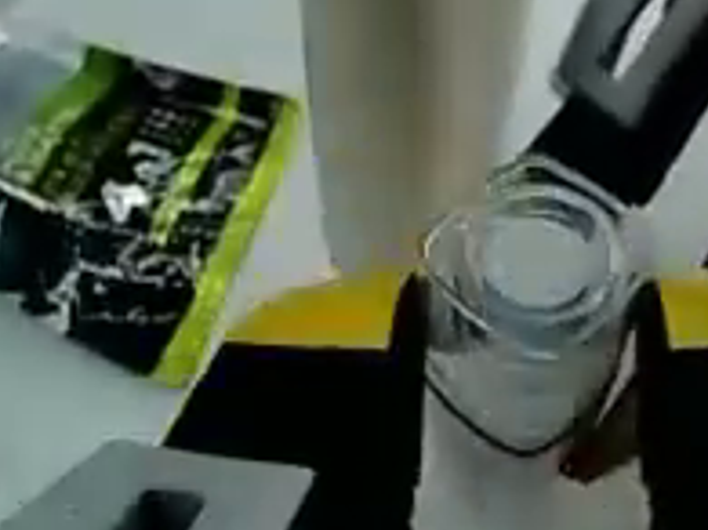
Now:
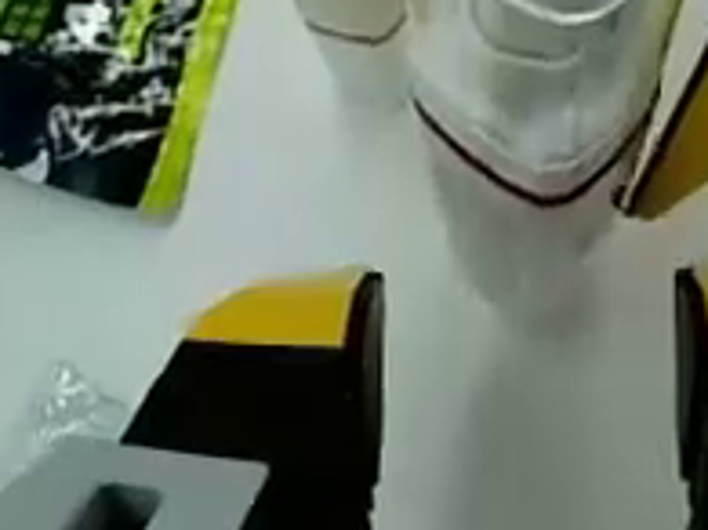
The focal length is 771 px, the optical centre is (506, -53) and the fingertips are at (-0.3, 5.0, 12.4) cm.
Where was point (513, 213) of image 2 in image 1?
[487, 457]
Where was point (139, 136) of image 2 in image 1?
[157, 318]
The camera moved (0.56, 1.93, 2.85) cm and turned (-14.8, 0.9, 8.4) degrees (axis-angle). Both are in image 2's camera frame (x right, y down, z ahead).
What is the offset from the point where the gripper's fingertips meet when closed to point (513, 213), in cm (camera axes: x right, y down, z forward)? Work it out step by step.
Match in image 1: (487, 457)
Lens distortion: too large to triangulate
Depth by eye: about 10.8 cm
Right of the camera: about 0.1 cm
Down from the camera: about 3.9 cm
From the fingertips = (right, down, depth) - fingertips = (0.1, 3.9, 10.8) - (-0.3, 5.0, 12.4) = (0.4, -1.1, -1.6) cm
Would closing now pinch that exact spot? maybe
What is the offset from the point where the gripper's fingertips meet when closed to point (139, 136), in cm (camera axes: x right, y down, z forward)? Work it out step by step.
Match in image 1: (157, 318)
Lens distortion: too large to triangulate
Depth by eye: about 18.4 cm
Right of the camera: about -9.8 cm
Down from the camera: about 5.0 cm
From the fingertips = (right, down, depth) - fingertips = (-9.8, 5.0, 18.4) - (-0.3, 5.0, 12.4) = (-9.5, 0.0, 6.0) cm
Would closing now pinch that exact spot? no
